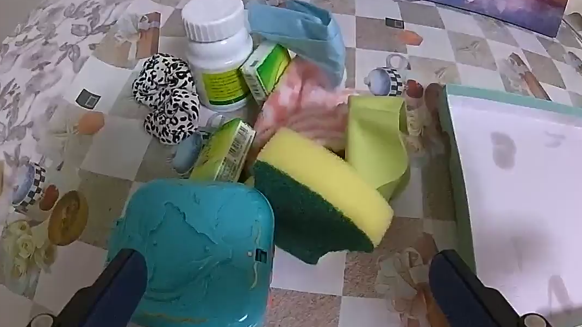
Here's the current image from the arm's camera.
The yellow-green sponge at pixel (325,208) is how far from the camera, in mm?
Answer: approx. 162 mm
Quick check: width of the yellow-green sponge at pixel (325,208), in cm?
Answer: approx. 7.5 cm
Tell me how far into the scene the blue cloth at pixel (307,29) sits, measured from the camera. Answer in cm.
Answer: approx. 23.4 cm
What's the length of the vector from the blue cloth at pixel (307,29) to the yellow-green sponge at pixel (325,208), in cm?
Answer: approx. 13.9 cm
